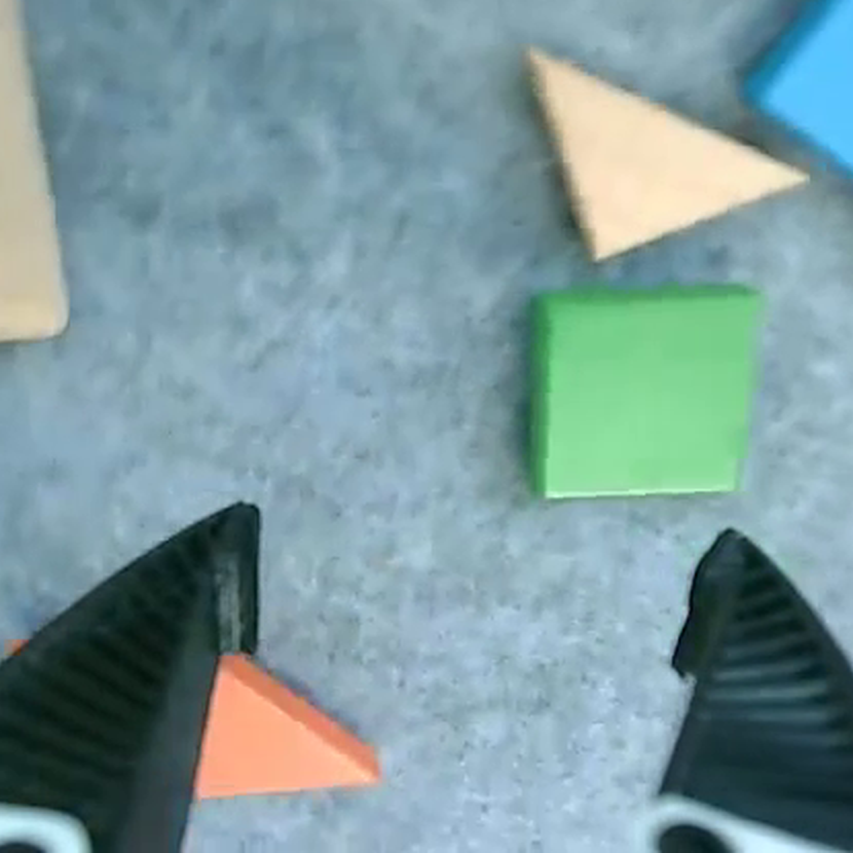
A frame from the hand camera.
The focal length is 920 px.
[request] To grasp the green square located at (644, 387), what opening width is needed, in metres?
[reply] 0.036 m
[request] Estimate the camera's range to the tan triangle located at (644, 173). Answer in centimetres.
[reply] 14.0 cm
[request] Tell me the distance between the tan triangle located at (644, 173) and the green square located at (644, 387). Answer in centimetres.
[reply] 3.5 cm
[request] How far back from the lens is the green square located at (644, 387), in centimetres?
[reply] 15.1 cm
